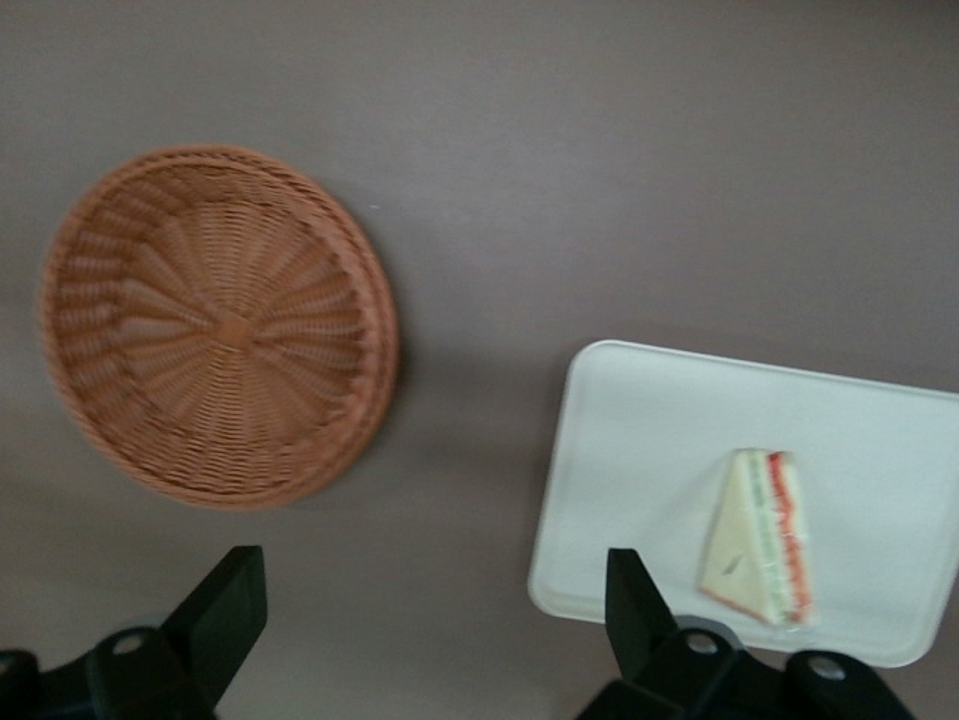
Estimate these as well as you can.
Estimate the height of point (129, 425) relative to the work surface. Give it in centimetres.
3
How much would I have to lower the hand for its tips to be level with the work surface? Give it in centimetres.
35
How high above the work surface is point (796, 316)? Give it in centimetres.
0
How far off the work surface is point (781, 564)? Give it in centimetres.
7
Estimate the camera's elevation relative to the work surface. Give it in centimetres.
50
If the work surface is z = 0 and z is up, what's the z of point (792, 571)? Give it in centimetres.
7
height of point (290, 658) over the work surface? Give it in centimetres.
0
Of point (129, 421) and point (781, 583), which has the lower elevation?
point (129, 421)
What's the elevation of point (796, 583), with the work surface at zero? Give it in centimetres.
8
